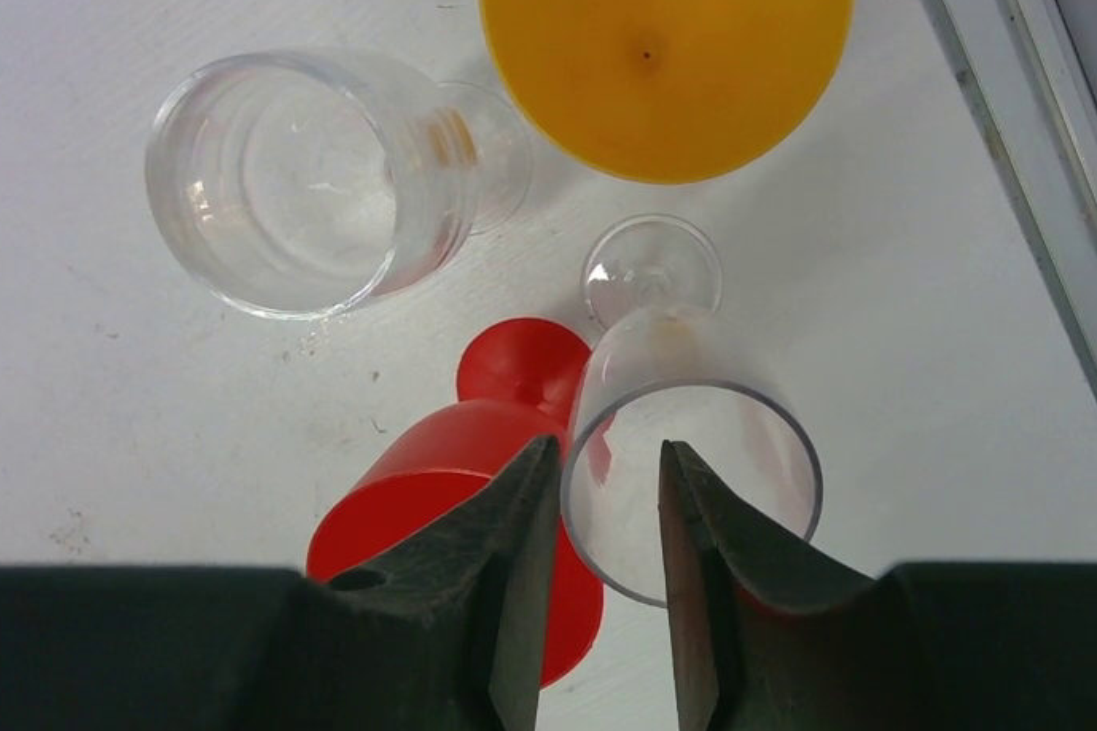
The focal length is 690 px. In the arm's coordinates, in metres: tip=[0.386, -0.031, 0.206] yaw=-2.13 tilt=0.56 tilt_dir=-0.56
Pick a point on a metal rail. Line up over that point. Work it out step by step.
Metal rail: at (1065, 218)
Spot straight below the gripper: (611, 273)
Error right in the picture ≈ 0.228 m
Error up in the picture ≈ 0.027 m
Picture right, in the arm's axes = (cos(yaw), sin(yaw)) = (cos(-2.13), sin(-2.13)) = (-0.531, -0.848)
Picture up, in the arm's axes = (-sin(yaw), cos(yaw)) = (0.848, -0.531)
Move = error right × picture right + error up × picture up = 0.228 × (-0.531, -0.848) + 0.027 × (0.848, -0.531) = (-0.098, -0.208) m
New position = tip + move = (0.386, -0.031) + (-0.098, -0.208) = (0.288, -0.239) m
Distance to move = √((-0.098)² + (-0.208)²) = 0.230 m
Already lined up (within 0.02 m)? 0.230 ≥ 0.02, so no
